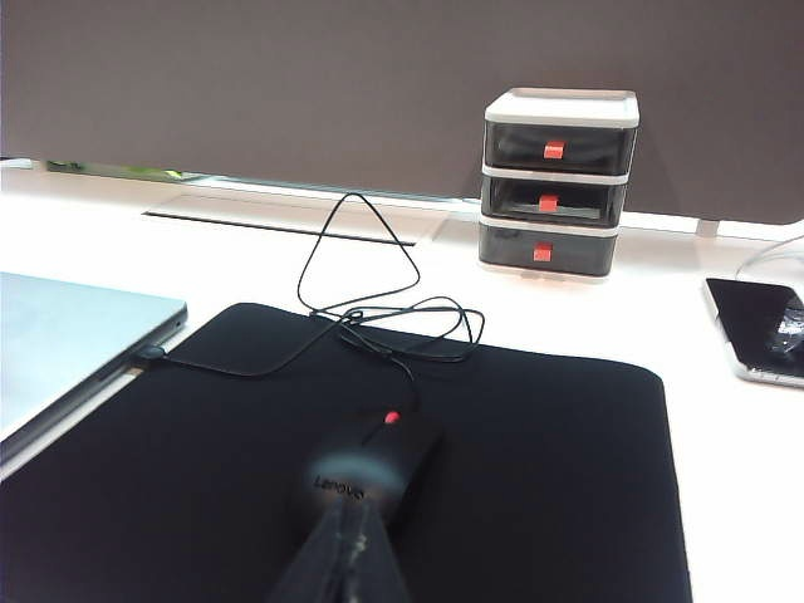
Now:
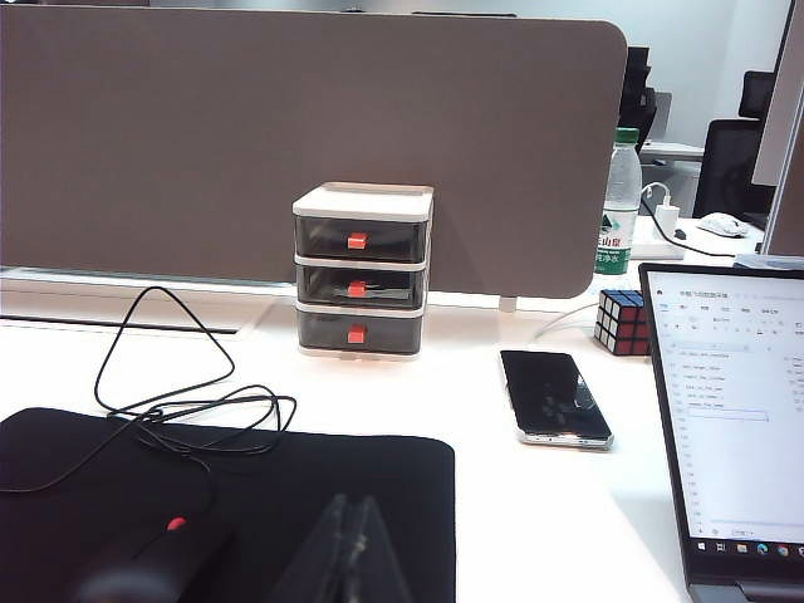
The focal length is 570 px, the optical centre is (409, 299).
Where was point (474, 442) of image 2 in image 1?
[682, 373]
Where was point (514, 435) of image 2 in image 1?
[730, 369]
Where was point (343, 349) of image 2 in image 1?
[526, 267]
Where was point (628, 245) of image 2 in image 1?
out of view
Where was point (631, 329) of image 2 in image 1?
out of view
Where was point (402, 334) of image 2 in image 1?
[592, 255]
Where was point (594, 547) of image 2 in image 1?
out of view
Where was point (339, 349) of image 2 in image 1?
[522, 267]
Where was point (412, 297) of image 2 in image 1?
[608, 214]
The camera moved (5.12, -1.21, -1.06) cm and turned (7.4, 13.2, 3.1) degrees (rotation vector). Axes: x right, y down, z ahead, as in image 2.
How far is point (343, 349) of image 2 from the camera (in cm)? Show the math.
In image 1: (526, 267)
Lens distortion: small
Without the rotation = (526, 267) rotated by (-7.4, -13.2, -3.1) degrees = (393, 338)
Disparity in x = 393 - 343 = 50 px
Pixels from centre = 393 - 409 = -16 px
Depth = (focal length * move right - pixels from centre * move ahead) / disparity = (570 * 5.12 - (-16) * (-1.06)) / 50 = (2918.4 - 16.96) / 50 = 2901.44 / 50 = 58.0 cm
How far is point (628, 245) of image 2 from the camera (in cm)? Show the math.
In image 1: out of view, so can't triangulate
Depth ≈ 84.7 cm
